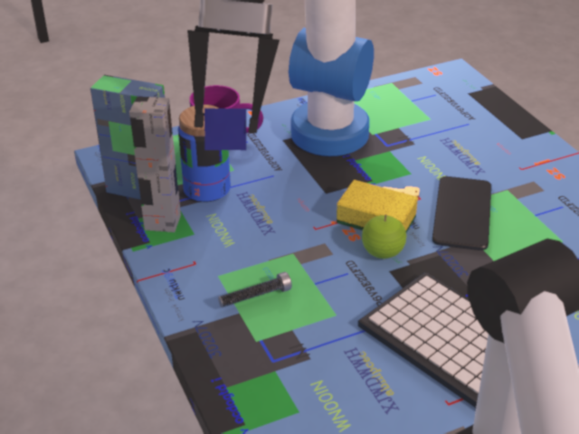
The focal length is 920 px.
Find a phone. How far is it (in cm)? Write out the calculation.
Pixel: (462, 213)
Endpoints: (436, 209), (489, 216)
Size in pixels = sqrt((489 - 436)**2 + (216 - 209)**2) = 53 px
Physical size ~ 7.5 cm
Depth = focal length * physical size / size in pixels = 920 * 7.5 / 53 = 130.2 cm
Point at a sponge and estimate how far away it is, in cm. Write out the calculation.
Pixel: (374, 204)
Endpoints: (339, 200), (414, 219)
Size in pixels = sqrt((414 - 339)**2 + (219 - 200)**2) = 77 px
Physical size ~ 10.8 cm
Depth = focal length * physical size / size in pixels = 920 * 10.8 / 77 = 129.0 cm
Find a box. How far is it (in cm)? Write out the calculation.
Pixel: (156, 163)
Endpoints: (136, 166), (175, 162)
Size in pixels = sqrt((175 - 136)**2 + (166 - 162)**2) = 39 px
Physical size ~ 5.2 cm
Depth = focal length * physical size / size in pixels = 920 * 5.2 / 39 = 122.7 cm
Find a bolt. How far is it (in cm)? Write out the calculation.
Pixel: (257, 290)
Endpoints: (219, 303), (290, 279)
Size in pixels = sqrt((290 - 219)**2 + (303 - 279)**2) = 75 px
Physical size ~ 9.7 cm
Depth = focal length * physical size / size in pixels = 920 * 9.7 / 75 = 119.0 cm
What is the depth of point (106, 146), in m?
1.32
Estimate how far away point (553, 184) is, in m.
1.38
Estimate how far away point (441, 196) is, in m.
1.35
